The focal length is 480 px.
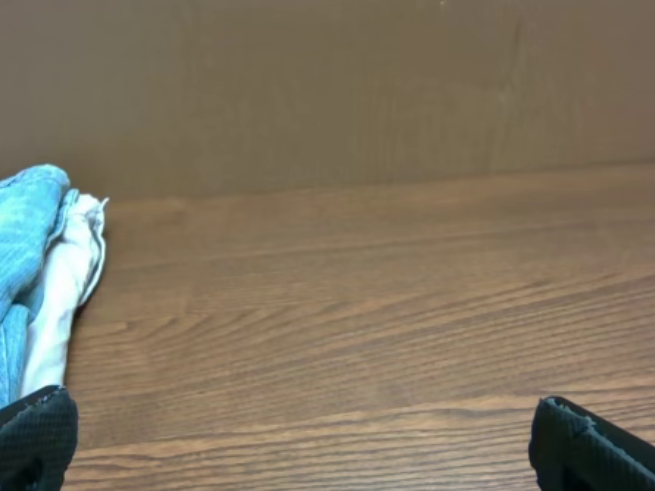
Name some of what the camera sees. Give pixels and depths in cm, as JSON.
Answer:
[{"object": "brown wall", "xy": [351, 83], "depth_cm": 56.4}]

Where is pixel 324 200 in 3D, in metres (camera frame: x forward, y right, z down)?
(0.594, -0.004, -0.056)

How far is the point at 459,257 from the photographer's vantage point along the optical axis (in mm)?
476

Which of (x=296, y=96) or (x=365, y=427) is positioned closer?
(x=365, y=427)

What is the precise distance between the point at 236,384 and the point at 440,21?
45.4 cm

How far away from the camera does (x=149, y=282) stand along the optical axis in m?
0.44

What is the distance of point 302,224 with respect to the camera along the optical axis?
0.54m

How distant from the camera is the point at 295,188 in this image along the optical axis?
62.6 centimetres

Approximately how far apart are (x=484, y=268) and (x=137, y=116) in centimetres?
41.2

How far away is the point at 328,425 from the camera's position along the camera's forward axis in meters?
0.30

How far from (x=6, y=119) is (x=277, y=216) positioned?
319 millimetres

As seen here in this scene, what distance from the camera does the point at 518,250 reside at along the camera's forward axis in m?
0.49

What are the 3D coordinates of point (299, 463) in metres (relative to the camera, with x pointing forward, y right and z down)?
(0.276, -0.017, 0.127)

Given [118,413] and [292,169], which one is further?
[292,169]

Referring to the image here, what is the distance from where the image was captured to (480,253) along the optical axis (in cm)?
48.5

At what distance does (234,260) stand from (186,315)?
91mm

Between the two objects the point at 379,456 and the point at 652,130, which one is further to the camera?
the point at 652,130

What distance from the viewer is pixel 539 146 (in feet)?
2.18
